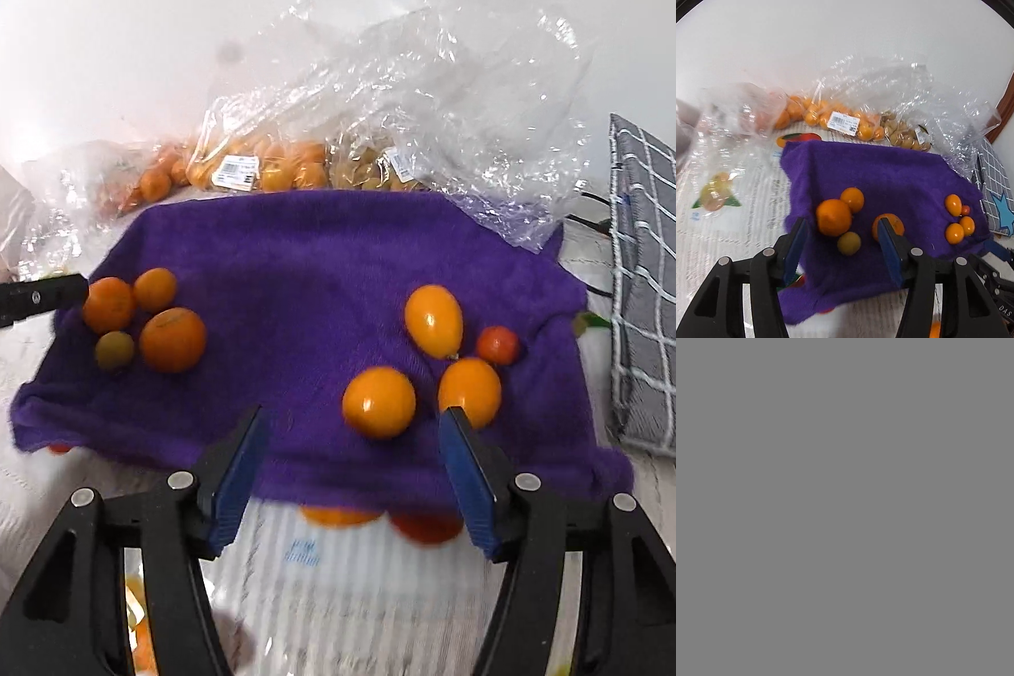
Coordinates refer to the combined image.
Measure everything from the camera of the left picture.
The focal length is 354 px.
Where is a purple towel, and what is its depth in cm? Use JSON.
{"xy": [301, 255], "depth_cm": 25.8}
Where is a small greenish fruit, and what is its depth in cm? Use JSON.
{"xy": [115, 349], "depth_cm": 19.3}
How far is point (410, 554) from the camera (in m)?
0.134
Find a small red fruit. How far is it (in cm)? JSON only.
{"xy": [498, 345], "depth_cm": 17.5}
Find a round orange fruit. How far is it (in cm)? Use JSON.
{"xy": [379, 401], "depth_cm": 15.5}
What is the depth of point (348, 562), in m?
0.134
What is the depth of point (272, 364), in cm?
19.9
